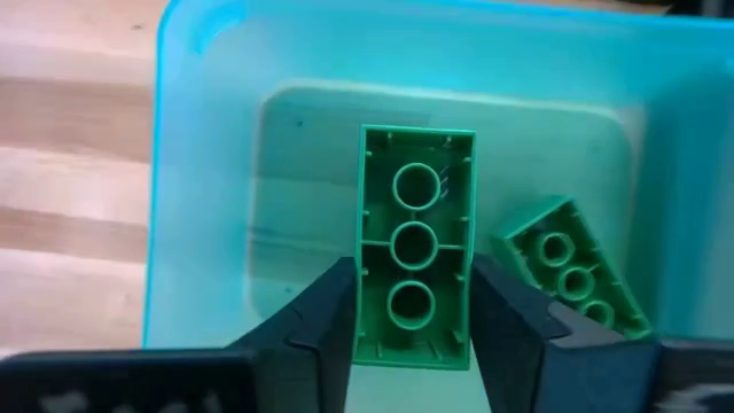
Input: Looking at the image, how far left or right of the fingertips is the green block located at 415,234? (Unit: mm) Positive means left.
Output: -1
Input: What is the depth value of the green block located at 415,234? (Unit: mm)
Output: 104
Input: Tell me whether the green block located at 415,234 is above or below the gripper axis in the wrist view, and how far. (Unit: mm) Count up as positive.
Output: 12
